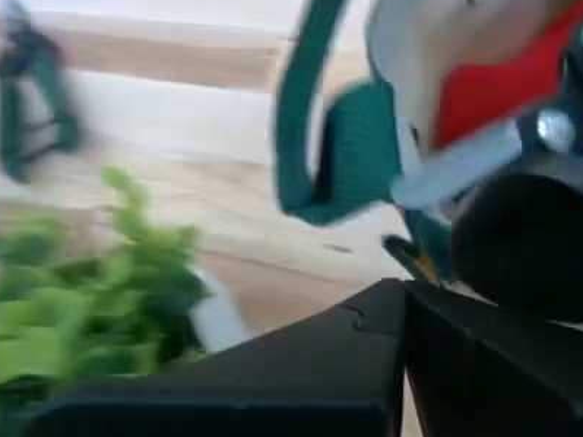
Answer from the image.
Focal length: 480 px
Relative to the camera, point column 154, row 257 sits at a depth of 0.16 meters.
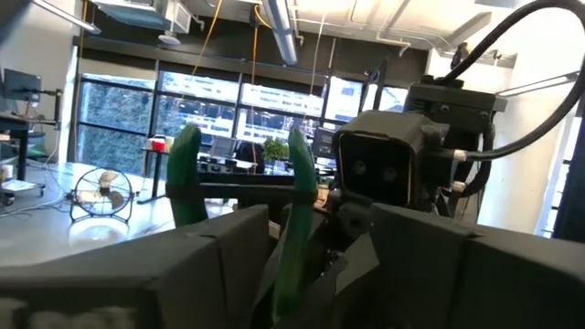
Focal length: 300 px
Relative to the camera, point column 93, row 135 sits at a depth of 5.06 meters.
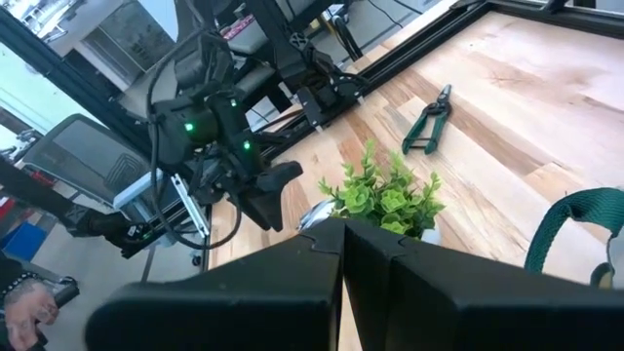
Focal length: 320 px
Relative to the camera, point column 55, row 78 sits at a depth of 0.54 meters.
